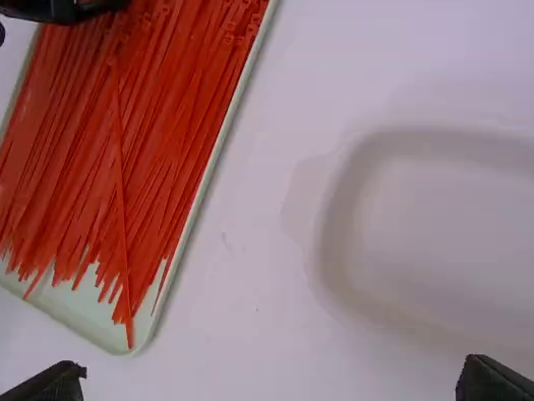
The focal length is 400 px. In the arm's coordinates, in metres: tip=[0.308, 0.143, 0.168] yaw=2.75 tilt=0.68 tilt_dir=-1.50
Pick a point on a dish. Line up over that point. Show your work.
Dish: at (472, 250)
Spot straight below the gripper: (371, 322)
Error right in the image ≈ 0.068 m
Error up in the image ≈ 0.048 m
Image right, in the arm's axes = (cos(yaw), sin(yaw)) = (cos(2.75), sin(2.75)) = (-0.924, 0.382)
Image up, in the arm's axes = (-sin(yaw), cos(yaw)) = (-0.382, -0.924)
Move = error right × image right + error up × image up = 0.068 × (-0.924, 0.382) + 0.048 × (-0.382, -0.924) = (-0.081, -0.018) m
Goal = tip + move = (0.308, 0.143) + (-0.081, -0.018) = (0.227, 0.125) m
Distance to move = √((-0.081)² + (-0.018)²) = 0.083 m
Lined up already (within 0.02 m)? 0.083 ≥ 0.02, so no
